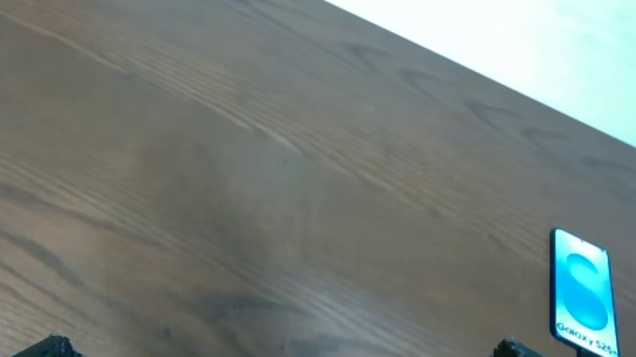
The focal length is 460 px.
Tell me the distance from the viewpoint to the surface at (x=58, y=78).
18.8 in
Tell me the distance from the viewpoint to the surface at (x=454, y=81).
28.7 in
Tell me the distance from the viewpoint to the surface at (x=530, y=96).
30.5 in
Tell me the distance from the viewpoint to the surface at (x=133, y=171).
17.2 in
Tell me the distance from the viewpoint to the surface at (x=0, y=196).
14.8 in
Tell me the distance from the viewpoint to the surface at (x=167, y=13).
23.8 in
